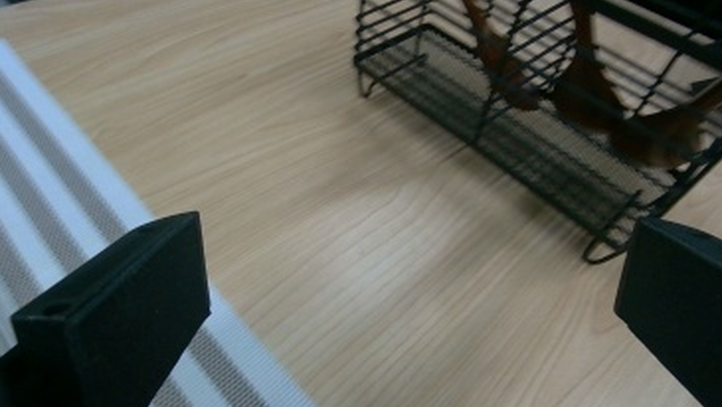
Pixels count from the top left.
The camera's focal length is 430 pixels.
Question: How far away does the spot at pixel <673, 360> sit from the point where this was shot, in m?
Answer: Looks like 0.073 meters.

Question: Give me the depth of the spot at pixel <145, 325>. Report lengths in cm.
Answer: 6.9 centimeters.

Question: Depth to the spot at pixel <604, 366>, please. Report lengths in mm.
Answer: Its depth is about 199 millimeters.

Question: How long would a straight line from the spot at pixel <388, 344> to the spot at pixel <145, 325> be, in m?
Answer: It's about 0.148 meters.

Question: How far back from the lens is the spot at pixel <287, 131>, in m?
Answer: Roughly 0.287 meters.

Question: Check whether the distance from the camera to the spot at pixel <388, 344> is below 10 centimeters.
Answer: no

